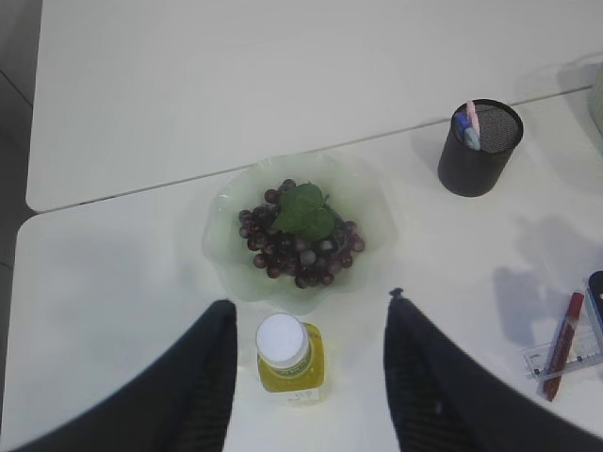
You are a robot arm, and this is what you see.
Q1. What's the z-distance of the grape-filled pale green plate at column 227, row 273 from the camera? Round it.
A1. 0.58 metres.

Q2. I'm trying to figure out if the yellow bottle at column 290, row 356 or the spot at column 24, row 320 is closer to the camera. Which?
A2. The yellow bottle at column 290, row 356.

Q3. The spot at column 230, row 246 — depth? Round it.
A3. 0.59 metres.

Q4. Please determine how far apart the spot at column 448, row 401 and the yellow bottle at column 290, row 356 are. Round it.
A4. 0.29 metres.

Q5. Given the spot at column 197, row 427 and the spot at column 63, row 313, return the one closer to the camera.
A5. The spot at column 197, row 427.

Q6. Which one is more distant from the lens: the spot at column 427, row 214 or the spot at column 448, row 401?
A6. The spot at column 427, row 214.

